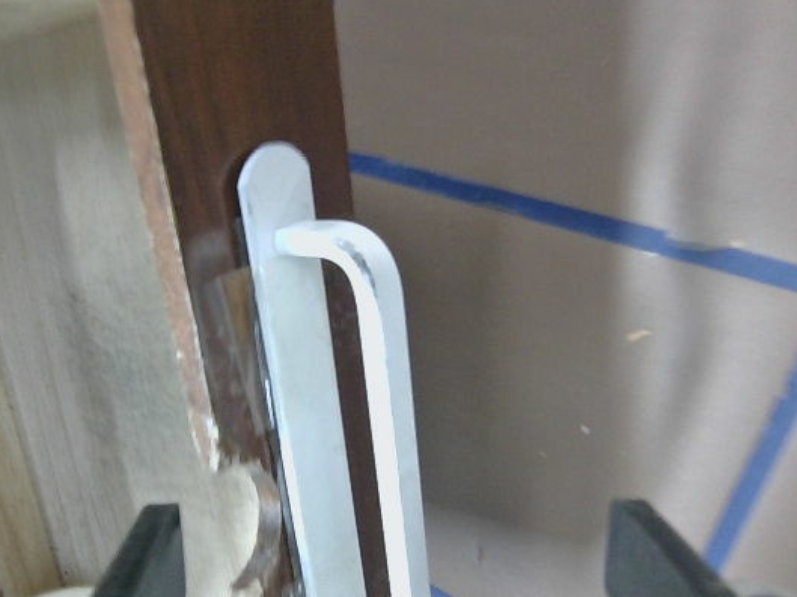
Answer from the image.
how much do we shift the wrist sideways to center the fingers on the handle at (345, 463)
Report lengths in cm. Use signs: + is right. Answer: -1.1
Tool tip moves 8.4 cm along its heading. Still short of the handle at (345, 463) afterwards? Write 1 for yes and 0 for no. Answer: 0
